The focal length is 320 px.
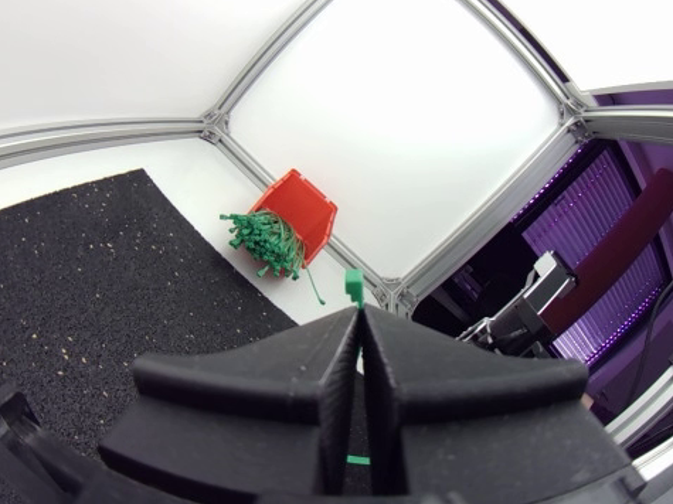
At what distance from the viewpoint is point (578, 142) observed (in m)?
0.648

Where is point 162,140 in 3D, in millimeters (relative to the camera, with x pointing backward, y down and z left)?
(-616, -240, 397)

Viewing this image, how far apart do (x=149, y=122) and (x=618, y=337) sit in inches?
164.18

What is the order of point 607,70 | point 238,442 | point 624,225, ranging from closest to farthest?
point 238,442 → point 607,70 → point 624,225

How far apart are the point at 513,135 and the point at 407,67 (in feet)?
1.087

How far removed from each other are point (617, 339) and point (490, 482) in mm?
4038

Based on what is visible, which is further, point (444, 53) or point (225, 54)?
point (444, 53)

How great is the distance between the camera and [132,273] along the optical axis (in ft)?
1.133

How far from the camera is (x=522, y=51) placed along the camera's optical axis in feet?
1.967

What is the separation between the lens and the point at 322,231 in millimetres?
654

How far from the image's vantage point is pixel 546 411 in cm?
3.6

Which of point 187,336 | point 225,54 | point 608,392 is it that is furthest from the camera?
point 608,392

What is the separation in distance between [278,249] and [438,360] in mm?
459

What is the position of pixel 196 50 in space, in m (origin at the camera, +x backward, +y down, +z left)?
(-0.516, -0.402, 0.296)

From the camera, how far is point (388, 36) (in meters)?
0.671

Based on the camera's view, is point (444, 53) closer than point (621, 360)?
Yes

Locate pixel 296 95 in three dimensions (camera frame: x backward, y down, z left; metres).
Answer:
(-0.766, -0.407, 0.109)

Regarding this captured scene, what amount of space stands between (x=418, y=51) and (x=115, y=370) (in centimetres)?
86.4

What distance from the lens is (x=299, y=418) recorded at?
0.130 feet

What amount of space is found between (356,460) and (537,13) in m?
0.917

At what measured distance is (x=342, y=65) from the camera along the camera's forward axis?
72.0 centimetres

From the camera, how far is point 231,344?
397 mm

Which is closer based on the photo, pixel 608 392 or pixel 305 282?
pixel 305 282
